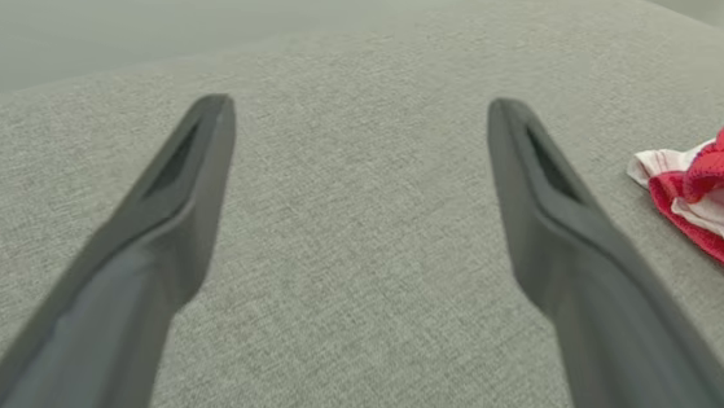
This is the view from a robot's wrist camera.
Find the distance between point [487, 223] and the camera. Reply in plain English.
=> About 27.6cm.
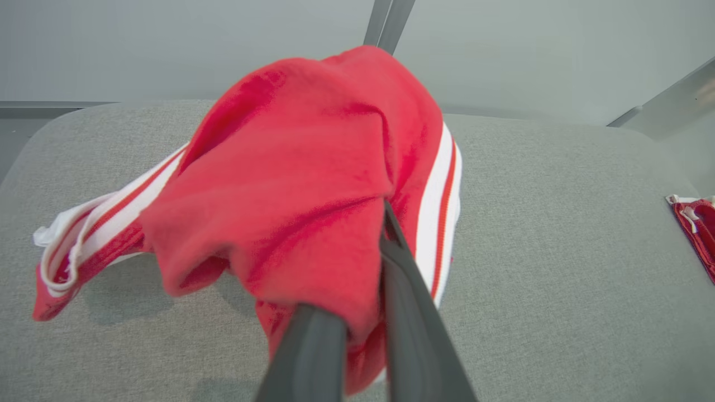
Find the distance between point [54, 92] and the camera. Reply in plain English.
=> About 53.6cm.
